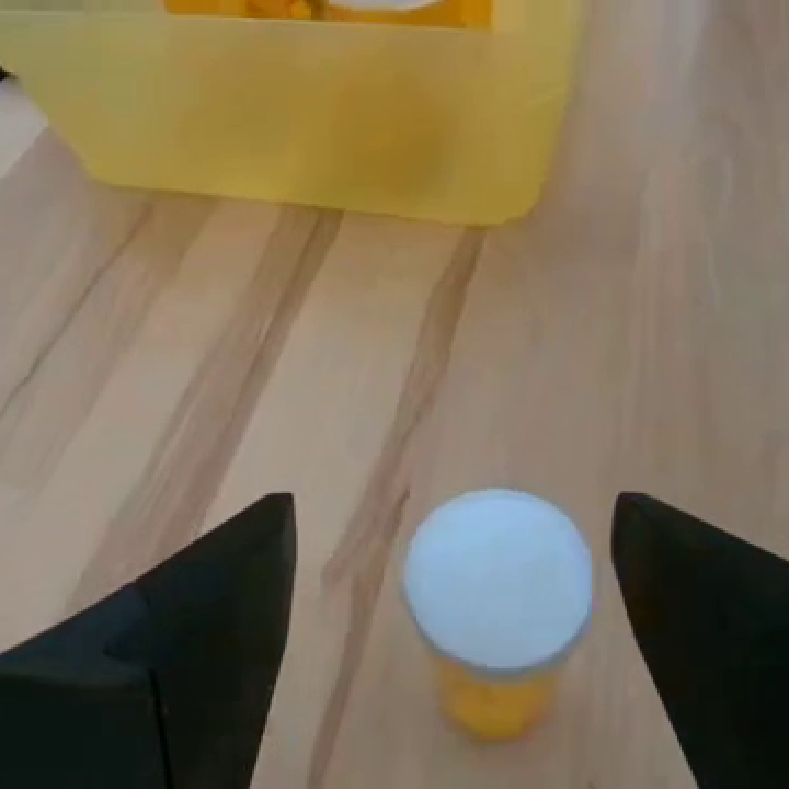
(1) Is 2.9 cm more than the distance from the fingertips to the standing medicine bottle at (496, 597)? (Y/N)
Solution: Y.
